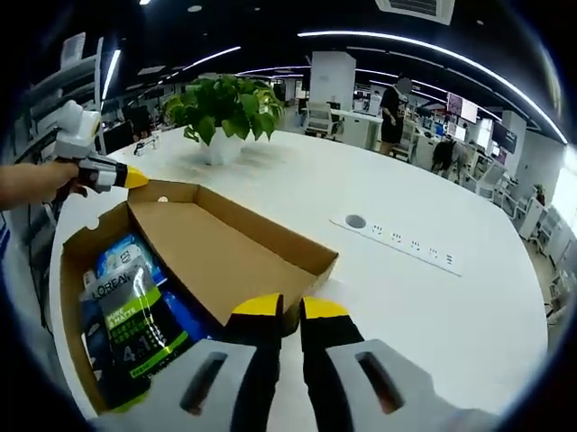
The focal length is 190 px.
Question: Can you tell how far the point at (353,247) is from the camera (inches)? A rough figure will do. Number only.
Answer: 12

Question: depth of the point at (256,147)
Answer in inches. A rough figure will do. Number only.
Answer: 29

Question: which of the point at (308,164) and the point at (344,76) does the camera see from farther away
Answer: point at (344,76)

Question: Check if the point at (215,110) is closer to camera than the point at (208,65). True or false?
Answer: true

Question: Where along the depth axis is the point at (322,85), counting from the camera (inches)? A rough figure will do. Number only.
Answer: 175

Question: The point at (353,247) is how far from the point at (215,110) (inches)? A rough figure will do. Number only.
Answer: 18

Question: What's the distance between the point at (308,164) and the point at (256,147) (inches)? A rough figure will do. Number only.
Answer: 11

